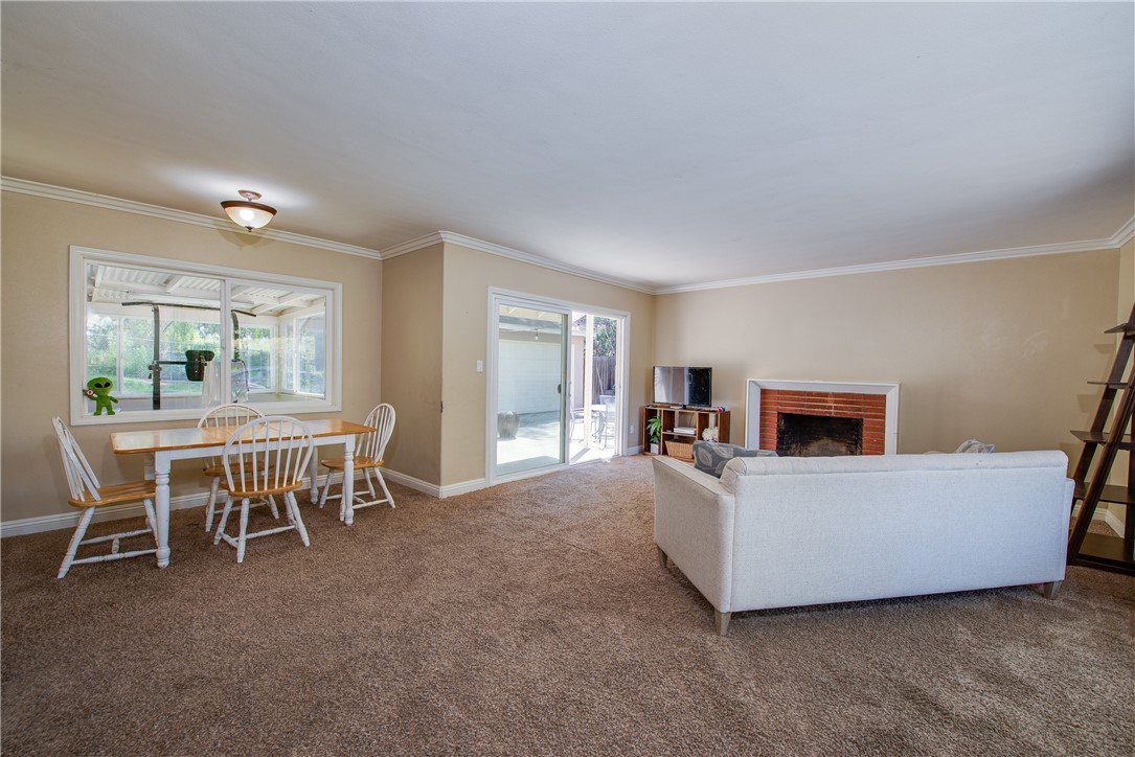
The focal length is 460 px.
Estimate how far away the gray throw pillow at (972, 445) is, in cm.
284.5
